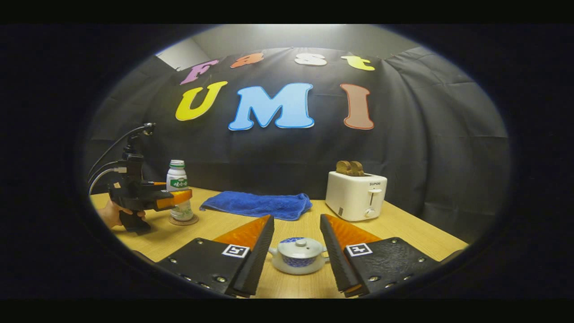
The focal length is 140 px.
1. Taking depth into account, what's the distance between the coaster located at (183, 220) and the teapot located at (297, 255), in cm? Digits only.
33.9
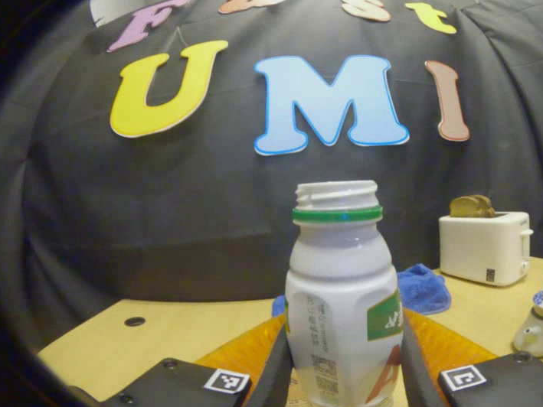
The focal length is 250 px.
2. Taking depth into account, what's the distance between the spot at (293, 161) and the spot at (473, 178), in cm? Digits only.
56.8
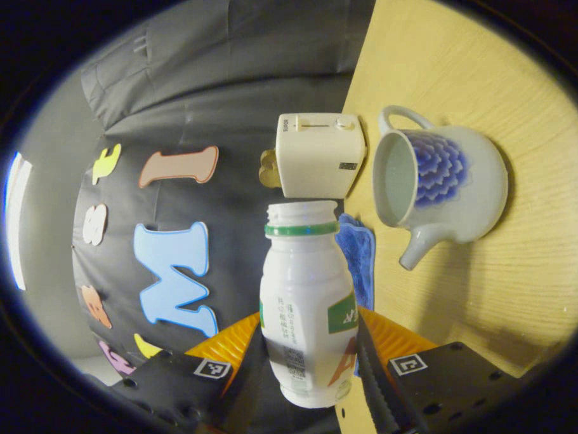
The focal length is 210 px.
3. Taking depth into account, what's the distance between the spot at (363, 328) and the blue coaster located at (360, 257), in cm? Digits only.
26.9
